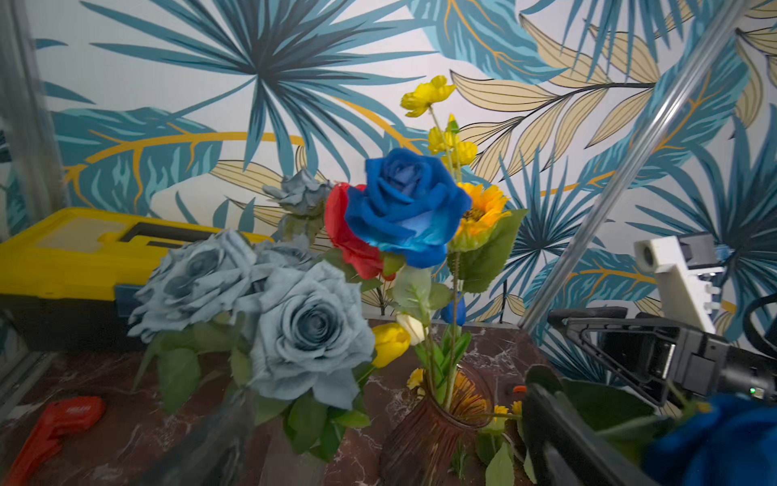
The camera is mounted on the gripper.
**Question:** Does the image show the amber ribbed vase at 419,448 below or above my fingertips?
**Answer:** Below.

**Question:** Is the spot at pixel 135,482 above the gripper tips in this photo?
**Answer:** No.

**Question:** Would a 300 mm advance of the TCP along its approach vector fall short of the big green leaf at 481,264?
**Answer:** No.

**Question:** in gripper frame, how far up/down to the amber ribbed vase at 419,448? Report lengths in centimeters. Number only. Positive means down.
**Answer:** 31.5

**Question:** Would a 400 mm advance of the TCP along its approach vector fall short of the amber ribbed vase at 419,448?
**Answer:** No.

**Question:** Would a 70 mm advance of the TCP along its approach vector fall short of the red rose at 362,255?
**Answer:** Yes.

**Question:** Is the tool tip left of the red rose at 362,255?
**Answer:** No.

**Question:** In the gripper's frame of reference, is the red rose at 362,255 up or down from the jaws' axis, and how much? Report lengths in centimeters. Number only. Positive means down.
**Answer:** 2.6

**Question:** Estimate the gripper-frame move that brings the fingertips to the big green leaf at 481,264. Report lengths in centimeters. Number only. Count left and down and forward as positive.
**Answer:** [-9.0, 4.7, 16.1]

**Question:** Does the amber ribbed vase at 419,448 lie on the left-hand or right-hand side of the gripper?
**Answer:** right

